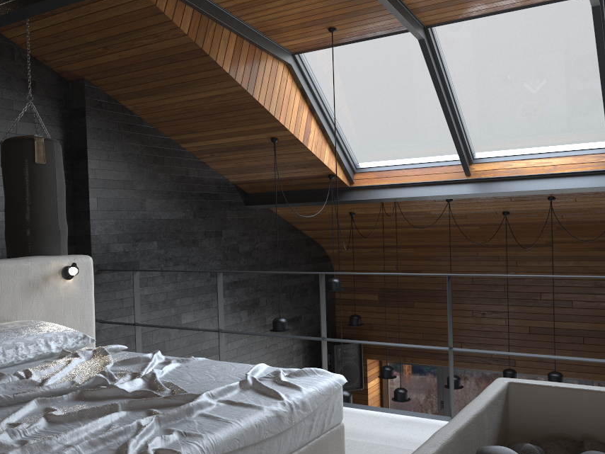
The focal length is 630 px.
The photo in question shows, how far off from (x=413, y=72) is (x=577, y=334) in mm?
4190

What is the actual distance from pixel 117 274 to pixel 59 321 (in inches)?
85.7

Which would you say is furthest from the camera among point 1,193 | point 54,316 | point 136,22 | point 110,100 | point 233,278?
point 233,278

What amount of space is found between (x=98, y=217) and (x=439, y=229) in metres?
4.15

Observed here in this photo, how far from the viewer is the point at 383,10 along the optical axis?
5.03 metres

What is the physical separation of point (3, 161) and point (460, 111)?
13.1 ft

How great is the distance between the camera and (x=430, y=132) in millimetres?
6345

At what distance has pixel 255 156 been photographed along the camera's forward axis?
662 centimetres

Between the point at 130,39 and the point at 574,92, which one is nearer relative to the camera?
the point at 130,39

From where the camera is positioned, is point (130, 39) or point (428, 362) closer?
point (130, 39)

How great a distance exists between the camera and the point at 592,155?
5820 millimetres

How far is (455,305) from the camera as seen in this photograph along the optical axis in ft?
28.4

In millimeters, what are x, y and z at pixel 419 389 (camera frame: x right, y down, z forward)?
(1757, 2450, 9436)

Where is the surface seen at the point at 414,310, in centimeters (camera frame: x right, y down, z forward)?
(159, 119, 895)

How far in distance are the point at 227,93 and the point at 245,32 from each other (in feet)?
1.74

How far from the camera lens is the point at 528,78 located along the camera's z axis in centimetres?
551

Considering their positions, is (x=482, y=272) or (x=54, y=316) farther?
(x=482, y=272)

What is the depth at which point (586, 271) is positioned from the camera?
7.78 metres

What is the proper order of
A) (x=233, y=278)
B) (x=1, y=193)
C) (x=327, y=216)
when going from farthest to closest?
(x=327, y=216) > (x=233, y=278) > (x=1, y=193)

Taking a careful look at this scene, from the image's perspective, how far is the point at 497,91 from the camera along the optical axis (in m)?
5.72

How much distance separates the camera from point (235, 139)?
6319mm

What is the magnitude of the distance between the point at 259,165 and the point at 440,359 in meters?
3.98

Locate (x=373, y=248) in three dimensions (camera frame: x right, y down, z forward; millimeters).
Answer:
(1012, 302, 8915)
